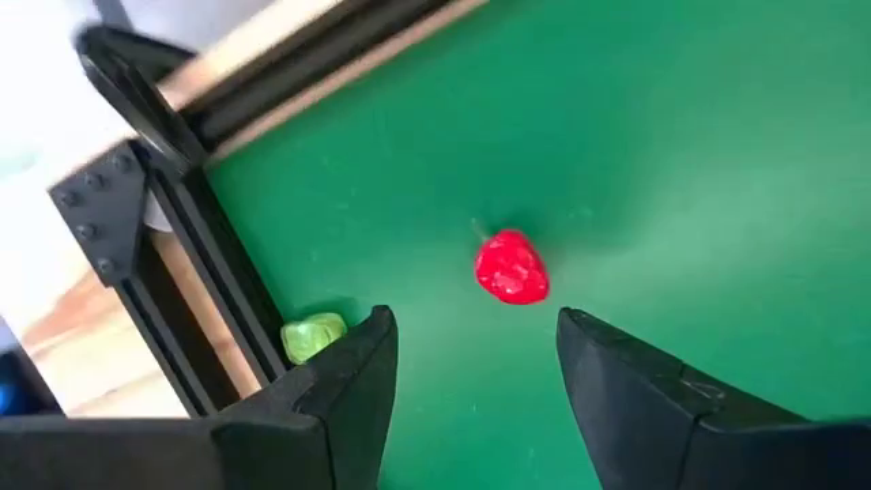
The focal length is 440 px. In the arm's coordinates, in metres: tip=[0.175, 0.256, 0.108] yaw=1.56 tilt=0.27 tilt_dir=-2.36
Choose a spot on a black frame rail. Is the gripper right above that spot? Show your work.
Black frame rail: at (206, 259)
Going straight down, the gripper lands at: (501, 260)
Gap right in the image: about -0.159 m
Gap up in the image: about -0.007 m
Image right, in the arm's axes = (cos(yaw), sin(yaw)) = (cos(1.56), sin(1.56)) = (0.011, 1.000)
Image up, in the arm's axes = (-sin(yaw), cos(yaw)) = (-1.000, 0.011)
Move = gap right * image right + gap up * image up = -0.159 * (0.011, 1.000) + (-0.007) * (-1.000, 0.011) = (0.005, -0.159) m
New position = tip + move = (0.175, 0.256) + (0.005, -0.159) = (0.180, 0.097) m
Length of the move = sqrt(0.005^2 + (-0.159)^2) = 0.159 m
Lined up (within 0.02 m)? 0.159 >= 0.02, so no
